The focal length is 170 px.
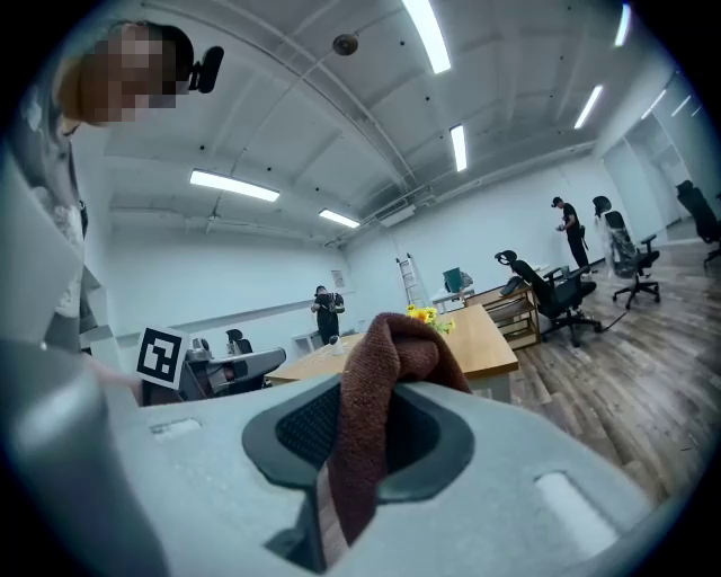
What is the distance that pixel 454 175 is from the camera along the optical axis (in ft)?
10.982

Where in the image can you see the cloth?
(415, 340)

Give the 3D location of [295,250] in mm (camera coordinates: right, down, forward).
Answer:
(-1712, -989, 4104)

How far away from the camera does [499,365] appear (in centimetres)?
32.0

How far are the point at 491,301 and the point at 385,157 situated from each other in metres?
2.966

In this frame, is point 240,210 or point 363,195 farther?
point 363,195

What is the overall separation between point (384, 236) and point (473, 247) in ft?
8.183

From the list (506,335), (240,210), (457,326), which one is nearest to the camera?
(457,326)

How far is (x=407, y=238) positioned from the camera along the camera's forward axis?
4.584m

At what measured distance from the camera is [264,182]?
2.325 m

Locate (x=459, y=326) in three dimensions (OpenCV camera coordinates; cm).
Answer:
(46.2, 17.7, 74.2)

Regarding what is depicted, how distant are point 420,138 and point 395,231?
8.330ft

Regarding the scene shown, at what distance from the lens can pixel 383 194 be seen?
13.271 feet

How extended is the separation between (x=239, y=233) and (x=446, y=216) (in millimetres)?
4882

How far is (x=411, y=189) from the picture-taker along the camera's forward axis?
12.686 feet

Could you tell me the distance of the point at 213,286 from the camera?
7.911ft

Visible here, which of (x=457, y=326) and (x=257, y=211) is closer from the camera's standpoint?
(x=457, y=326)

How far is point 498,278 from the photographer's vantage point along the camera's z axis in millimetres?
3388
